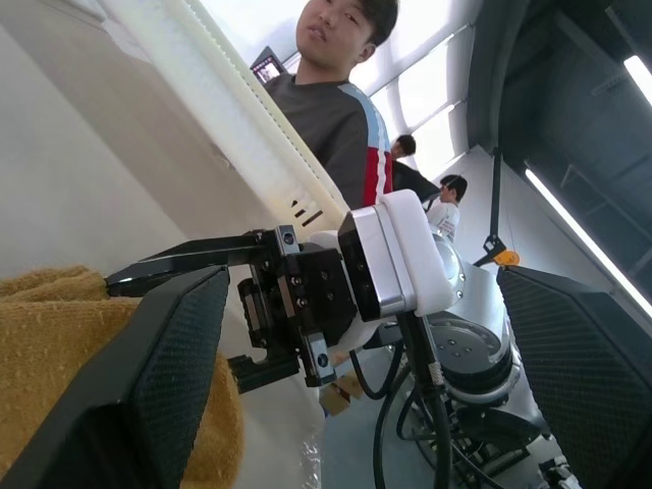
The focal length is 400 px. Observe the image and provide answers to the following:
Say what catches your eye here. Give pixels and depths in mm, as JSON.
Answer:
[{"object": "person", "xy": [336, 113], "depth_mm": 900}, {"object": "sock", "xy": [61, 347], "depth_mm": 122}]

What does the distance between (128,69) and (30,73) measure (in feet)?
0.643

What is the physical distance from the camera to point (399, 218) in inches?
5.73

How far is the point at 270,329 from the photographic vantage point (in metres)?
0.194

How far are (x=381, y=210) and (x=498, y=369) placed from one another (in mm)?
194

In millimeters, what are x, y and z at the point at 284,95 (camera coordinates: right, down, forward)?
(-92, -355, 933)

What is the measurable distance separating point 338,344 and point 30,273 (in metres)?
0.130

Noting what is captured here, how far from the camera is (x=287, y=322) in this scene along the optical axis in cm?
18.6

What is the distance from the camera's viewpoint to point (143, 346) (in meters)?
0.064

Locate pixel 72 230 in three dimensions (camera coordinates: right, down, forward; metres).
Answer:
(-0.119, -0.008, 0.188)

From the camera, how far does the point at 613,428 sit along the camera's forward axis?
63 mm

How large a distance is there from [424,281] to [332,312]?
5.1 cm

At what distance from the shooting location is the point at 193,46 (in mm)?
276

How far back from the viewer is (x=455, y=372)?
0.274 meters

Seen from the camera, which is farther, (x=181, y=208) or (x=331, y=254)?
(x=181, y=208)

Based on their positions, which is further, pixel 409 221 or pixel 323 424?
pixel 323 424

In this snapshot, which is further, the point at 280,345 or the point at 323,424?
the point at 323,424

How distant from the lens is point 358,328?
18.8 centimetres
